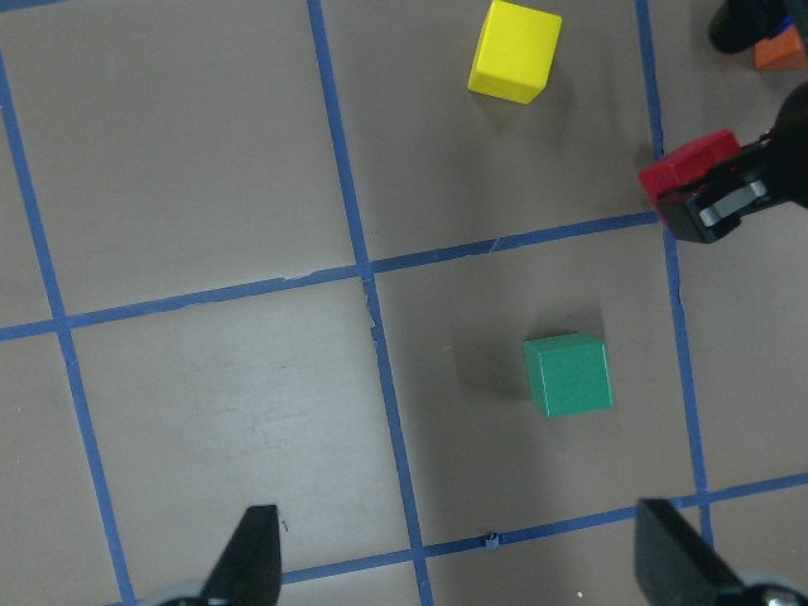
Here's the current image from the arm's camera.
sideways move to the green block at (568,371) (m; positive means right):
0.10
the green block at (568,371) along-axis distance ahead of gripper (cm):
26
